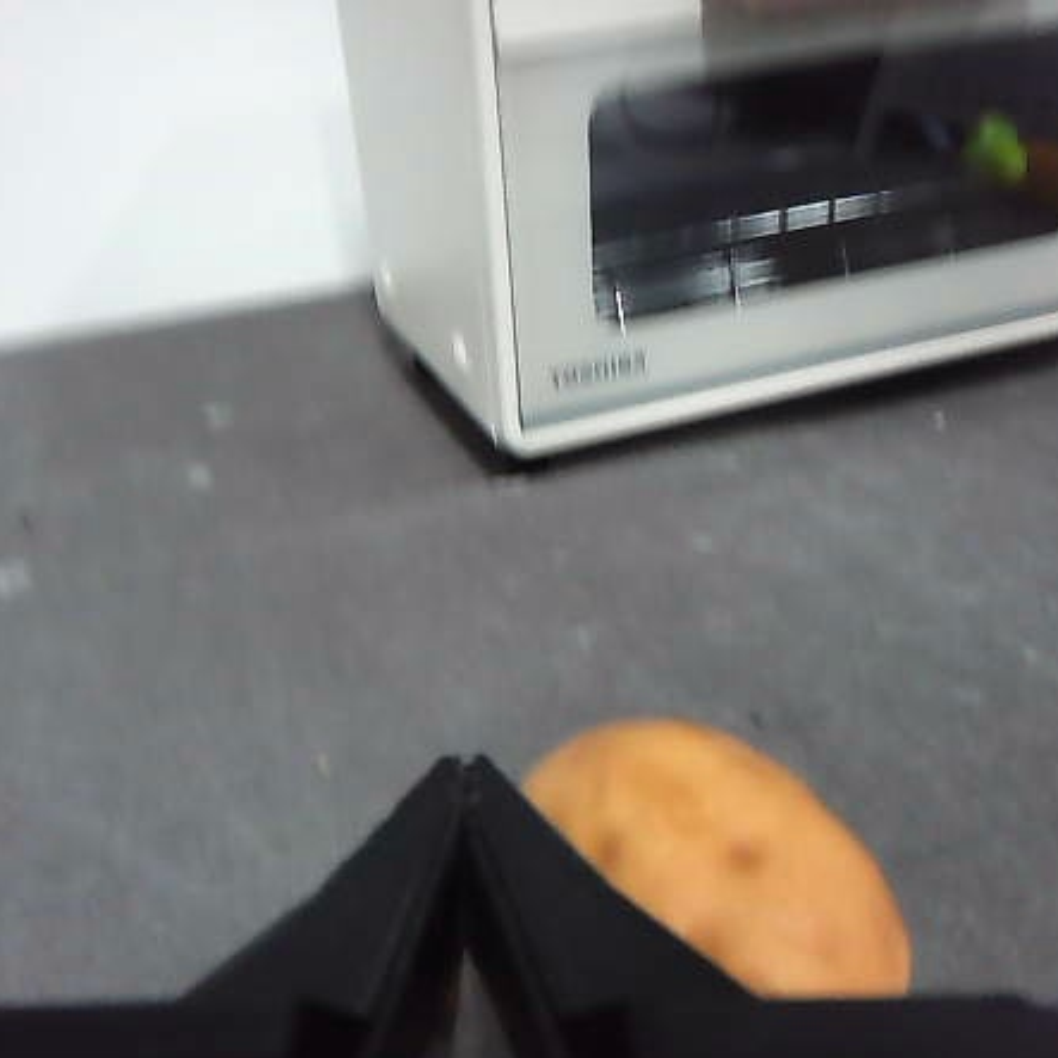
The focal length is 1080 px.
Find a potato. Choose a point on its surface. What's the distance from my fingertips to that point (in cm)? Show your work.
Where the fingertips would meet: pixel (470, 835), depth ~ 12.3 cm
Potato: pixel (720, 851), depth ~ 20.8 cm
Ahead = object depth - fingertip depth = 20.8 - 12.3 = 8.5 cm
Right of the fingertips ~ 4.8 cm
Down from the fingertips ~ 2.3 cm
Straight-line distance = sqrt(ahead**2 + right**2 + down**2) = sqrt(8.5**2 + 4.8**2 + 2.3**2) = 10.0 cm
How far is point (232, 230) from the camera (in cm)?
72.8
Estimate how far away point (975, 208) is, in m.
0.46
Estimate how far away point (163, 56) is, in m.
0.67
